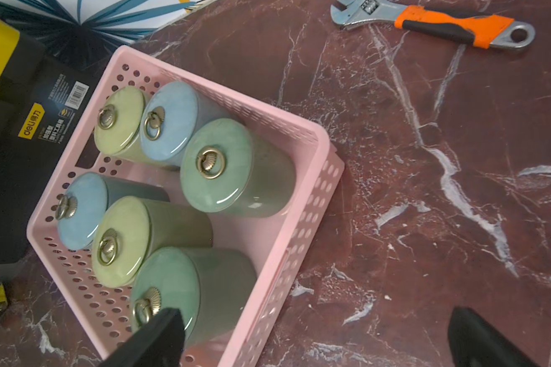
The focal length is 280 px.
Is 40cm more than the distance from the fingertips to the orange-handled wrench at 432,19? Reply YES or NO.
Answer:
YES
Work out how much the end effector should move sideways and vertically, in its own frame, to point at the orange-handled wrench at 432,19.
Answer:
right by 11.3cm / up by 8.1cm
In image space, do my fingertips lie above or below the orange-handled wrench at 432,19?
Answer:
below
